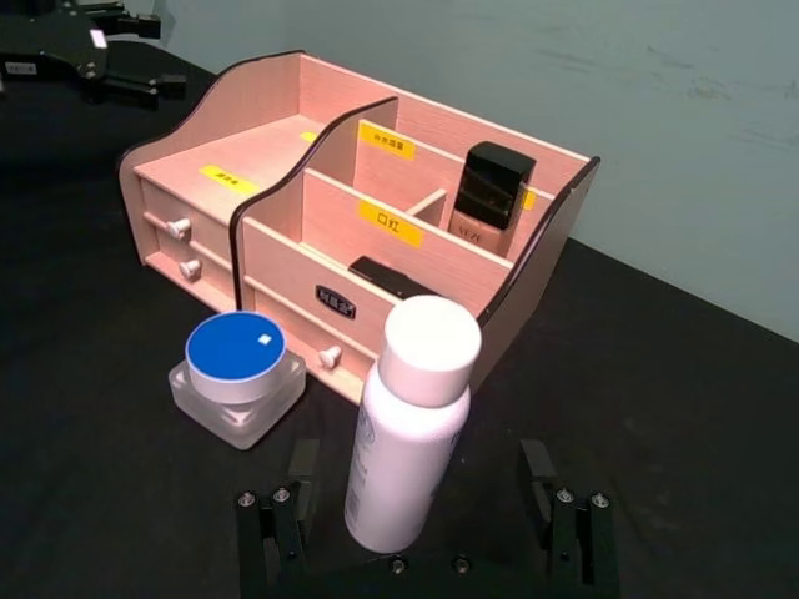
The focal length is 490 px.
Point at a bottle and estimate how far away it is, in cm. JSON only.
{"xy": [415, 402], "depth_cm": 17.6}
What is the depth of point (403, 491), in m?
0.205
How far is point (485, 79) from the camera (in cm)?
51.2
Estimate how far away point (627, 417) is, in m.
0.342
